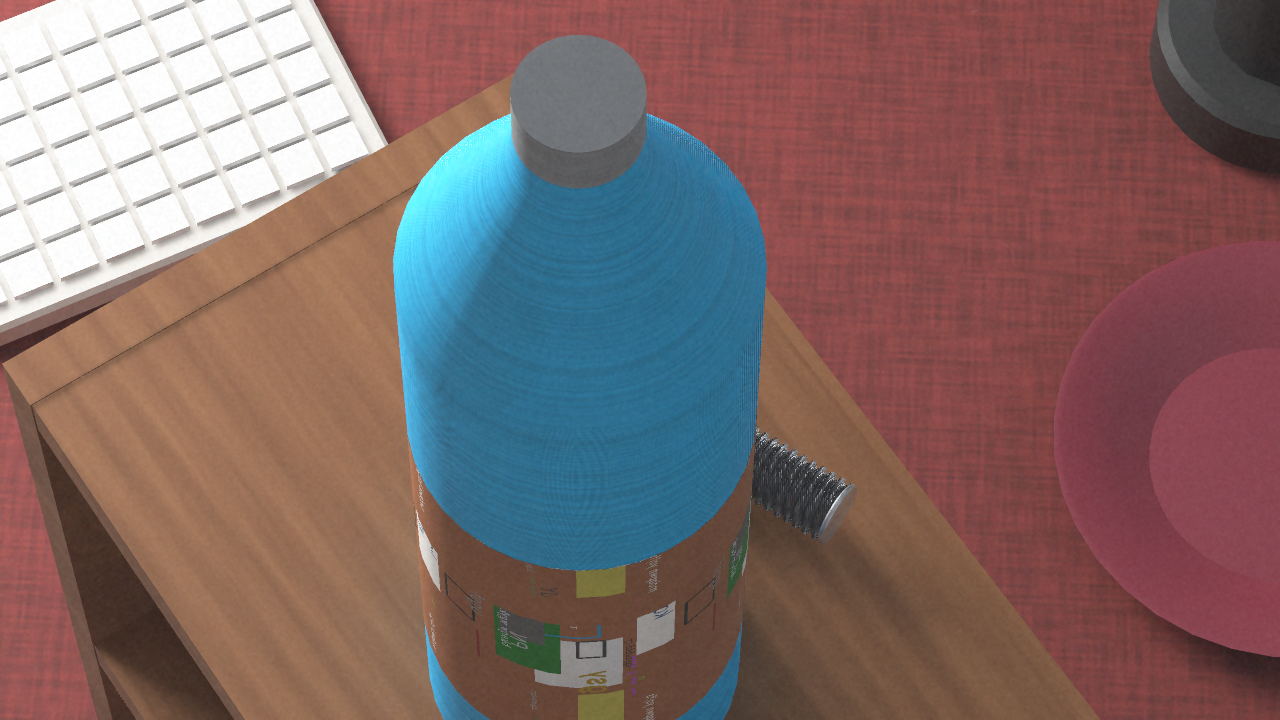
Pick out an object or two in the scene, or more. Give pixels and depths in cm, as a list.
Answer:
- bottle [581,402]: 100.2 cm

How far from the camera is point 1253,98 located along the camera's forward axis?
170.2 cm

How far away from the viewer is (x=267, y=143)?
1.710 metres

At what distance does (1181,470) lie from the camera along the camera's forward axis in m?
1.662

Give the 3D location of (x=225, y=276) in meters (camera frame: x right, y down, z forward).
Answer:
(-0.122, -0.025, 1.287)

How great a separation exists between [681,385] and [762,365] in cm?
27.0

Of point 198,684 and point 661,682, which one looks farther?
point 198,684

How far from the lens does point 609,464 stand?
1023 millimetres

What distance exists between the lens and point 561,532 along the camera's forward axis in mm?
1056

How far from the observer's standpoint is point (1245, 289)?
1.687 metres

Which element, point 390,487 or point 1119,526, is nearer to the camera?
point 390,487

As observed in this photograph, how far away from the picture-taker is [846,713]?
122.6cm

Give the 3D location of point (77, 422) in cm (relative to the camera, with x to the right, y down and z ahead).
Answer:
(-16.3, 1.8, 126.6)

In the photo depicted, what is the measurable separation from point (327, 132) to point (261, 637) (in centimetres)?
50.6

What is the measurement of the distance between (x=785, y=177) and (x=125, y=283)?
26.3 centimetres

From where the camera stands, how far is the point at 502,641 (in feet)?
3.698

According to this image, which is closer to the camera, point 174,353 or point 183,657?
point 174,353

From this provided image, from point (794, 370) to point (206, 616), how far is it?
0.186 meters
